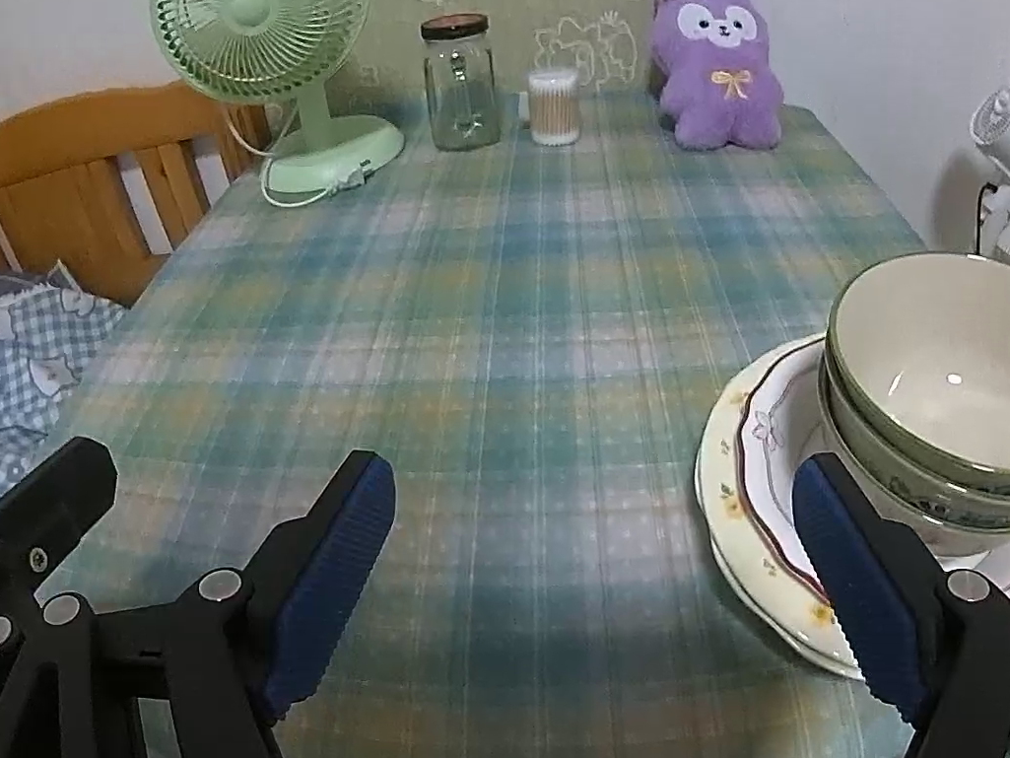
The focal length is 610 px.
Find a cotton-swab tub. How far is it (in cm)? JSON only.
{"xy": [553, 107], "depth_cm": 60.9}
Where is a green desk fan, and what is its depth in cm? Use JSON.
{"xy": [262, 19], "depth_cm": 42.6}
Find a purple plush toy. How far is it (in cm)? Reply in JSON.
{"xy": [720, 68], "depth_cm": 59.4}
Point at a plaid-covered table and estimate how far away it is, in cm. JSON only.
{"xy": [499, 314], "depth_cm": 41.2}
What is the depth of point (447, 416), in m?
0.341
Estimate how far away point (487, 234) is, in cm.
49.6
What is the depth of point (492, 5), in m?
0.662
